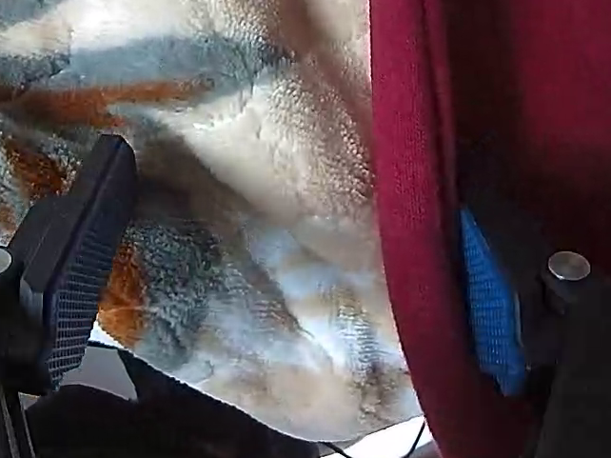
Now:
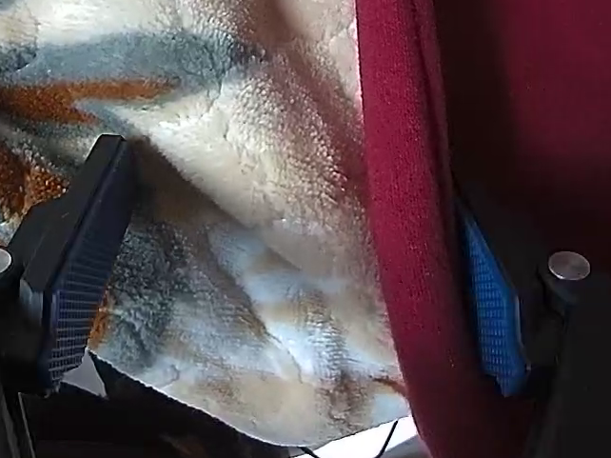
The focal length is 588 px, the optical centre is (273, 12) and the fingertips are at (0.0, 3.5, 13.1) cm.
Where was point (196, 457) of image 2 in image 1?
[224, 457]
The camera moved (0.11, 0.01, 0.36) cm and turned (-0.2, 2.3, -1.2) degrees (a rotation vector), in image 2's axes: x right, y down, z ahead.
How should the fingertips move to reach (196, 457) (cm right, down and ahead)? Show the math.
Same point in image 1: (224, 457)
Lens distortion: too large to triangulate
Depth by eye ≈ 25.5 cm
Right of the camera ≈ -4.3 cm
Down from the camera ≈ 24.6 cm
From the fingertips = (right, down, depth) - fingertips = (-4.3, 24.6, 25.5) - (0.0, 3.5, 13.1) = (-4.3, 21.1, 12.4) cm
Between the fingers? no
